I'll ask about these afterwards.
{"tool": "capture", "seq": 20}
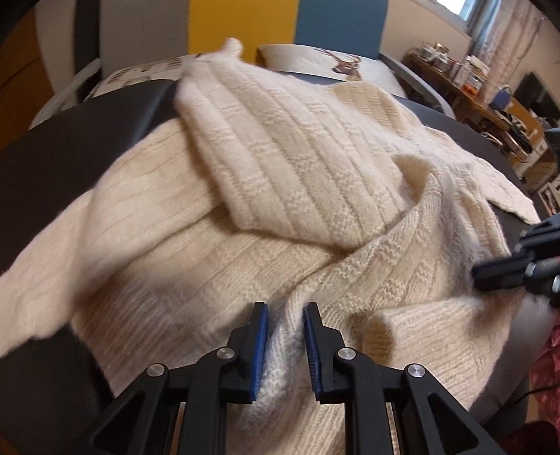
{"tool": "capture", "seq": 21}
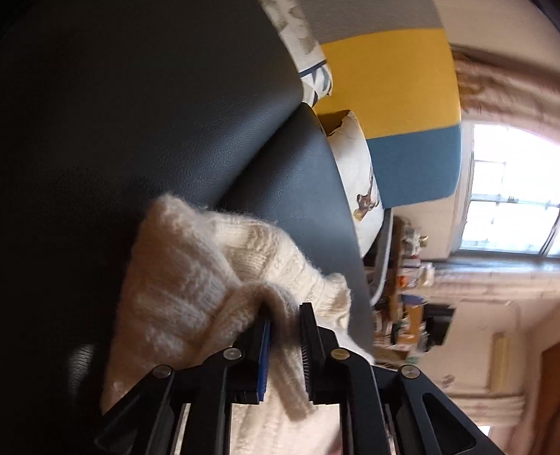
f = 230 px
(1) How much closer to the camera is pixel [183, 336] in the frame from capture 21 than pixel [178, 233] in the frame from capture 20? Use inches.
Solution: 2.1
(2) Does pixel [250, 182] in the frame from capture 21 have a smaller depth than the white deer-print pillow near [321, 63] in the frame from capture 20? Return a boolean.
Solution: true
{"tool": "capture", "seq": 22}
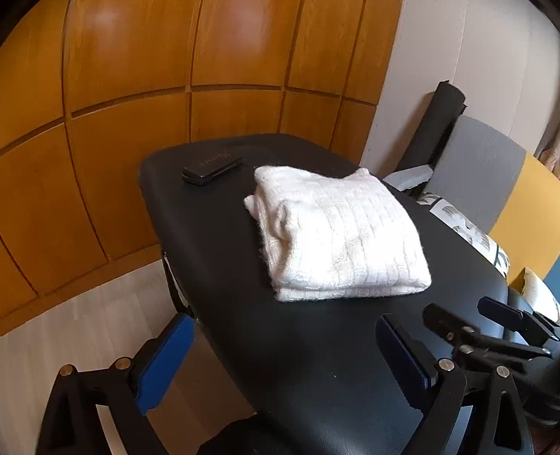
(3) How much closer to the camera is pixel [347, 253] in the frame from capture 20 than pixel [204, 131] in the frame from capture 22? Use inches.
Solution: 22.8
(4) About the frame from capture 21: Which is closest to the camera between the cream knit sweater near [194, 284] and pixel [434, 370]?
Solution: cream knit sweater near [194, 284]
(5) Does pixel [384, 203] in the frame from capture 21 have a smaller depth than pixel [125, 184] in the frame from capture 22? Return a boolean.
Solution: false
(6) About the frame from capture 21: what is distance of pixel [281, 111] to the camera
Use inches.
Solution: 8.8
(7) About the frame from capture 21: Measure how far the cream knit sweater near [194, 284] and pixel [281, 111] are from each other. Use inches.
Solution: 7.8
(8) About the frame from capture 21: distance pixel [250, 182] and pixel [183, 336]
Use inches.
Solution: 5.3
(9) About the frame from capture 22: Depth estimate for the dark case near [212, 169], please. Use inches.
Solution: 17.8
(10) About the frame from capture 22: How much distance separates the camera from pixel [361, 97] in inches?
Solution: 43.5
